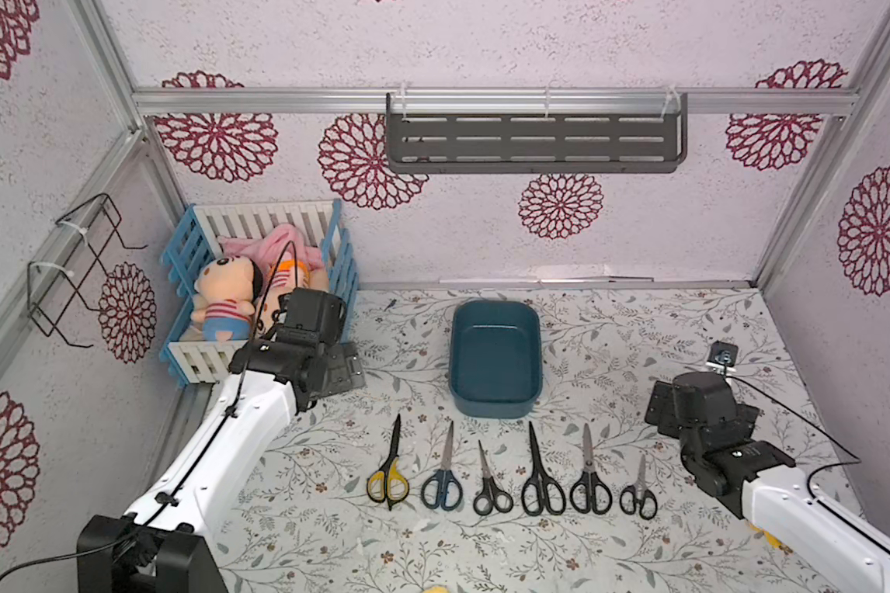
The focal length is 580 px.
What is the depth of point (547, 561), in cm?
87.4
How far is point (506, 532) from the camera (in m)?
0.902
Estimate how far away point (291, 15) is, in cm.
87.2
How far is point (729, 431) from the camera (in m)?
0.667
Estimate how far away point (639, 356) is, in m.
1.128
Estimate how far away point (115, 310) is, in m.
0.942
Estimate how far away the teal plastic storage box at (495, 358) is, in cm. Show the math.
Edges: (449, 358), (541, 358)
True size ≈ 17.6 cm
Size in the image = 541 - 449 = 92 px
Depth = focal length * true size / size in the image = 580 * 17.6 / 92 = 111.0 cm
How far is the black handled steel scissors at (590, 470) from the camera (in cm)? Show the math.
Edges: (590, 431), (590, 510)
True size ≈ 13.8 cm
Size in the image = 510 - 431 = 79 px
Depth = focal length * true size / size in the image = 580 * 13.8 / 79 = 101.3 cm
